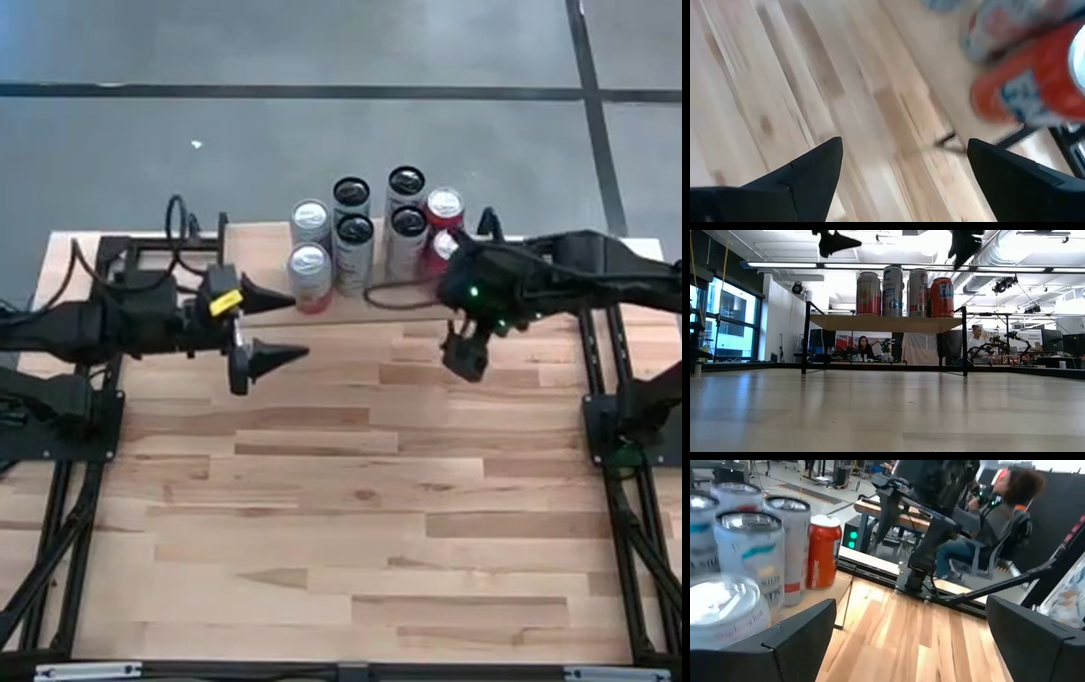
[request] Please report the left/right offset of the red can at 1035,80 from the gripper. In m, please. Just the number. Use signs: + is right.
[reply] +0.082
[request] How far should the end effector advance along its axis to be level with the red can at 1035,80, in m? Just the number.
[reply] 0.030
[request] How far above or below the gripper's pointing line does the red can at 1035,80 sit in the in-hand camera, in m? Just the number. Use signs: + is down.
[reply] -0.030
